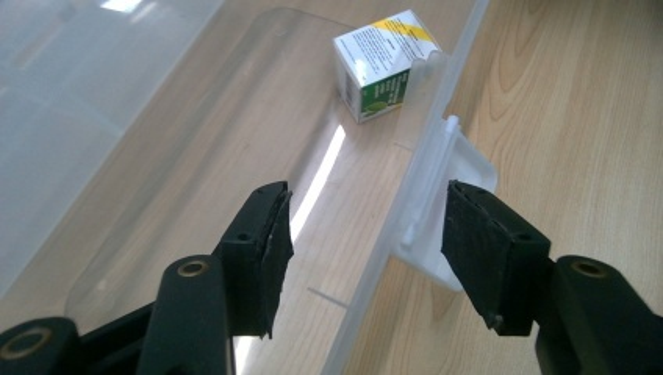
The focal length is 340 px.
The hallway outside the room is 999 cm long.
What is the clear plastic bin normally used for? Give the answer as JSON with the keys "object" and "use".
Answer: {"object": "clear plastic bin", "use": "storing things"}
Find the depth of point (551,47). [centimetres]
Answer: 28.2
Does point (533,136) appear deeper in the image than point (462,196)?
Answer: yes
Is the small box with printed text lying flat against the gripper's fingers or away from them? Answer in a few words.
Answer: Away from them.
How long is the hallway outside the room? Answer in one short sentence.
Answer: The hallway is 999 cm long.
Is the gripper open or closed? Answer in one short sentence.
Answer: The gripper is open.
Which is further into the scene, point (591,214) or point (240,257)?
Answer: point (591,214)
Please report the distance between the lens and the carton located at (382,63). [centimetres]
Answer: 22.4
